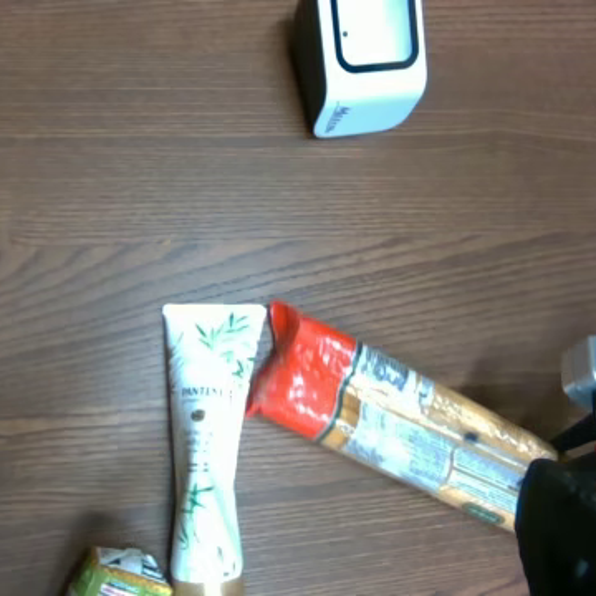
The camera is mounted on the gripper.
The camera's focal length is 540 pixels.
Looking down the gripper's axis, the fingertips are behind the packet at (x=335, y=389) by 250 mm.
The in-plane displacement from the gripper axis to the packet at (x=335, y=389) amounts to 78 mm to the right and 158 mm down.
